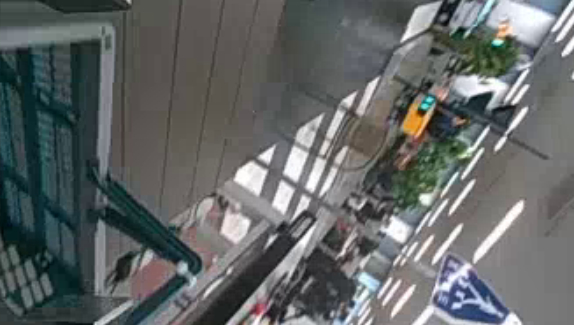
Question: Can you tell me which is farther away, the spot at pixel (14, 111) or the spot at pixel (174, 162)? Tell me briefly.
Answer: The spot at pixel (174, 162), I'd say.

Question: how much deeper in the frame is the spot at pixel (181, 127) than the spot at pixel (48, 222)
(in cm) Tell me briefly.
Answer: Estimated 26.2 centimeters.

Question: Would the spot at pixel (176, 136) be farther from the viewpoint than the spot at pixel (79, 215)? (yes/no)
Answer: yes

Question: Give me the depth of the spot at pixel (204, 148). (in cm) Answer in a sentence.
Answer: The depth is 75.6 centimeters.

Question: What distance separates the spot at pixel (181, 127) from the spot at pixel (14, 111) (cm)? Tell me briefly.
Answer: ~31.6 centimeters

